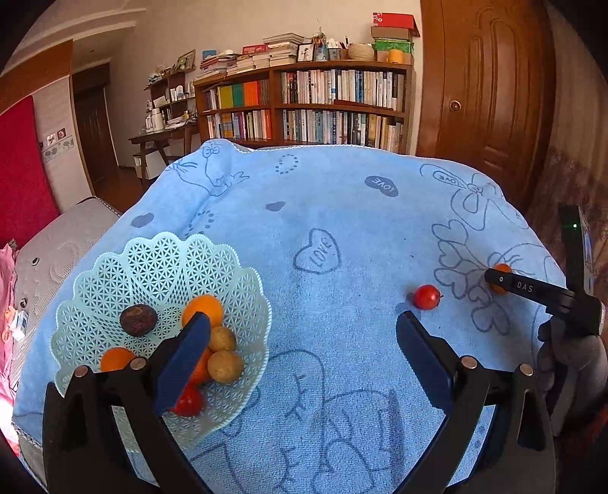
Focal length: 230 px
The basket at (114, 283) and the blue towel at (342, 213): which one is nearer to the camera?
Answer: the basket
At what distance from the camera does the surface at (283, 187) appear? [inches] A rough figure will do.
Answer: about 16 in
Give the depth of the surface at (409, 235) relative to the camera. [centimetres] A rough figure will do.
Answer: about 31 cm
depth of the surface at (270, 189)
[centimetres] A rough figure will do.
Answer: about 41 cm
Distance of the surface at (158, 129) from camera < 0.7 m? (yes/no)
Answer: no
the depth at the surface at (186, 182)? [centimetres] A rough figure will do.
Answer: about 34 cm
